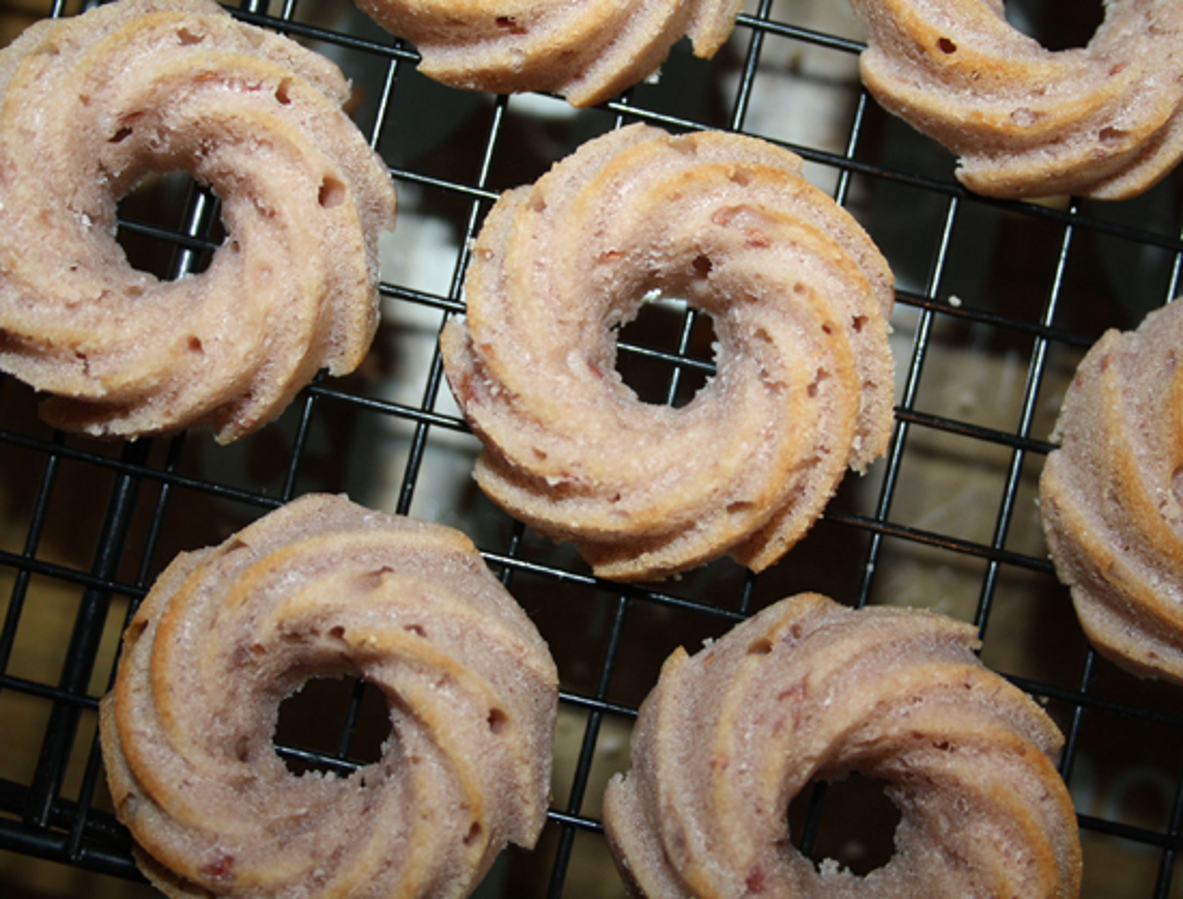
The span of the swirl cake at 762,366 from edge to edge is 7 centimetres.
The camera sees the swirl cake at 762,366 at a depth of 26 centimetres.
